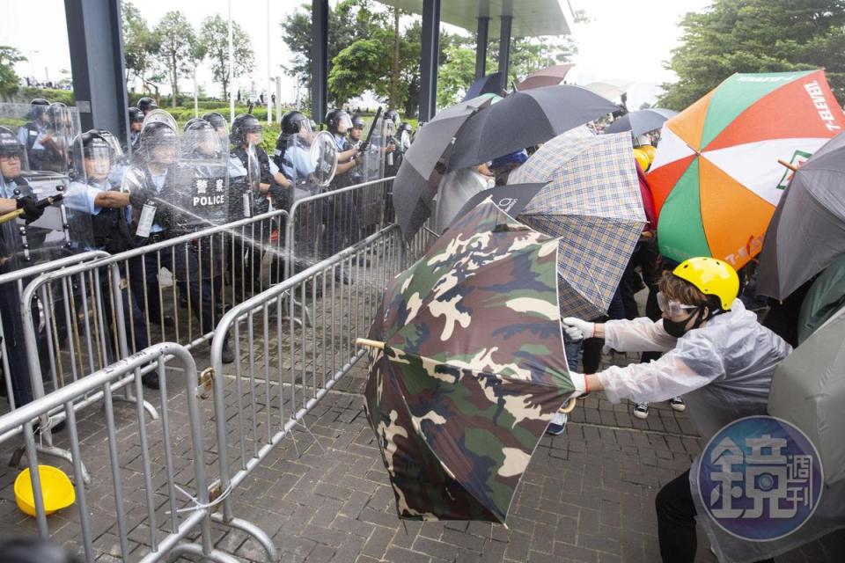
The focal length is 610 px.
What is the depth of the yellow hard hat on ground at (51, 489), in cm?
350.3
